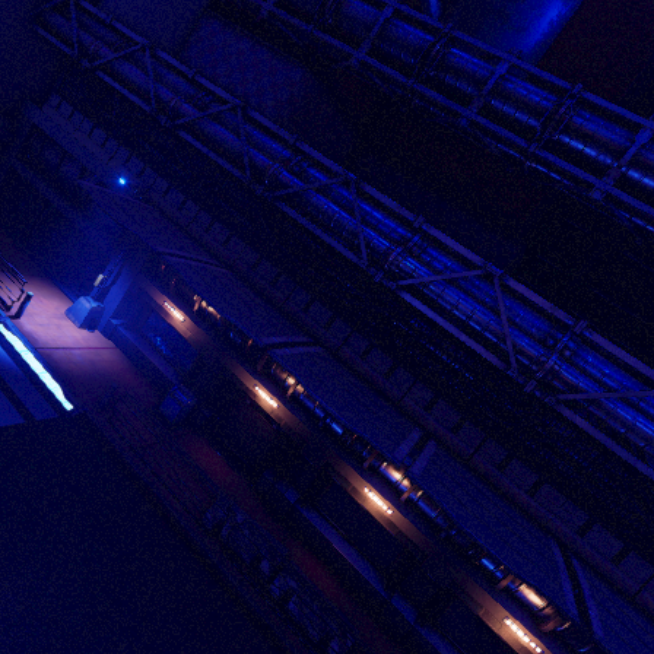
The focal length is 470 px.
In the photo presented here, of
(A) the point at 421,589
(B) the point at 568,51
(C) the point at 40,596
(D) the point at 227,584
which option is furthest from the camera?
(B) the point at 568,51

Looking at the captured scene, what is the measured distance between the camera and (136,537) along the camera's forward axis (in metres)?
11.9

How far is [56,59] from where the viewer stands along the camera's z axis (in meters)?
20.9

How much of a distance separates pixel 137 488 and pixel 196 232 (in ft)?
30.4

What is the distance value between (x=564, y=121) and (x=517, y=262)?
532 inches

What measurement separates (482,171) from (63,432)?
23.4 meters

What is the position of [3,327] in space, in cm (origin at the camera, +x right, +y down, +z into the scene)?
(-1091, 0, 1528)

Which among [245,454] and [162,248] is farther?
[245,454]

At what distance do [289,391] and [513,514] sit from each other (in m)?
7.67

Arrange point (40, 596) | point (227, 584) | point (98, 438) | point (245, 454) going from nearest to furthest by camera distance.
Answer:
1. point (40, 596)
2. point (227, 584)
3. point (98, 438)
4. point (245, 454)

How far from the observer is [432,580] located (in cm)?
1493

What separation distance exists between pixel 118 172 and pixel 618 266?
3161 cm

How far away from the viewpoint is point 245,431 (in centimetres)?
1741

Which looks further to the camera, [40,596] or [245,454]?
[245,454]

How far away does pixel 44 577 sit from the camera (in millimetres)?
9560

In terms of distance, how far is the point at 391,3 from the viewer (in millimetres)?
17344

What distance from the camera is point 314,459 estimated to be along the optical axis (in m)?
15.7

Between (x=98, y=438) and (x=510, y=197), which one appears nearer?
(x=98, y=438)

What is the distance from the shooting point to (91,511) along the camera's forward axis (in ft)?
38.1

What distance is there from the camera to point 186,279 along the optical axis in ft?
40.7

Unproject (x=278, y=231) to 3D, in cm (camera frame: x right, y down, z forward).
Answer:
(-179, -347, 1665)

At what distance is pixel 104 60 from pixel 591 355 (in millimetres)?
19852

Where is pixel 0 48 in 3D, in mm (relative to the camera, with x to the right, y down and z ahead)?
(-13959, -11896, 18955)
